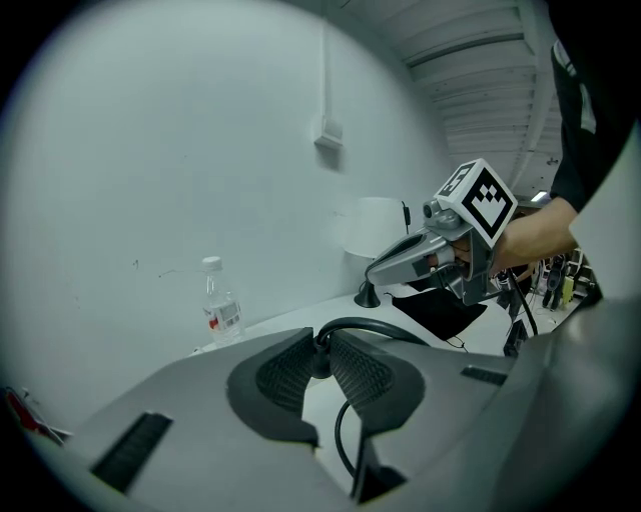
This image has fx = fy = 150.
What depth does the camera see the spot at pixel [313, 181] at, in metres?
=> 0.43 metres
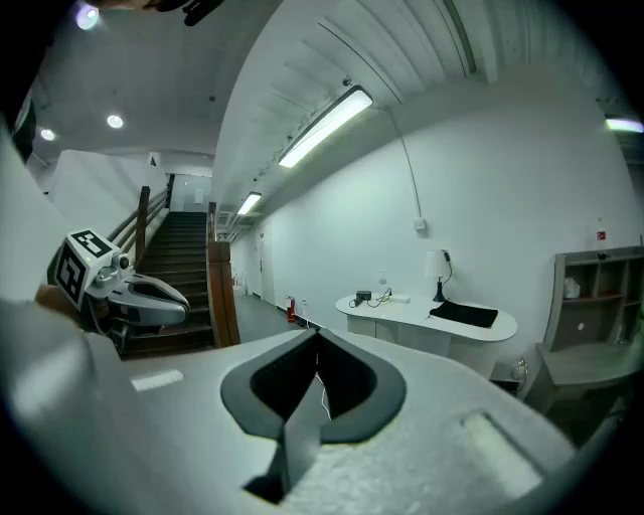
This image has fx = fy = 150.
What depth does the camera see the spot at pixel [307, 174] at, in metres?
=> 2.21 metres
